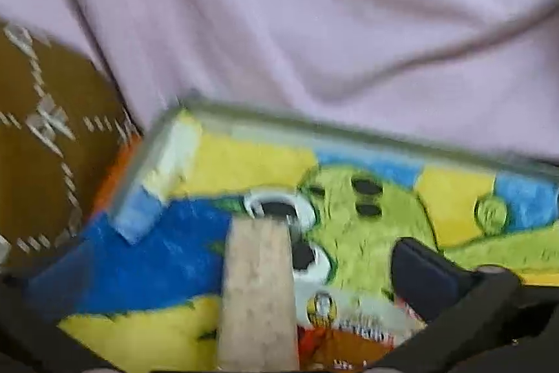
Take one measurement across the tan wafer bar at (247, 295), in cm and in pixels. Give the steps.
Real size ≈ 3.5 cm
Edge pixels: (221, 295), (294, 295)
Size in the image = 294 − 221 = 73 px
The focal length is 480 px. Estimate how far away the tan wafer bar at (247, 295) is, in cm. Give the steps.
Distance from the camera = focal length × real size ÷ size in the image = 480 × 3.5 ÷ 73 = 23.0 cm
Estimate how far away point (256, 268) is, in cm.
23.6
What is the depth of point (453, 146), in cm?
36.2
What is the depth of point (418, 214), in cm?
33.5
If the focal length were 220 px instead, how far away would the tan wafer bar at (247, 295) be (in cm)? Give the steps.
Distance from the camera = focal length × real size ÷ size in the image = 220 × 3.5 ÷ 73 = 10.5 cm
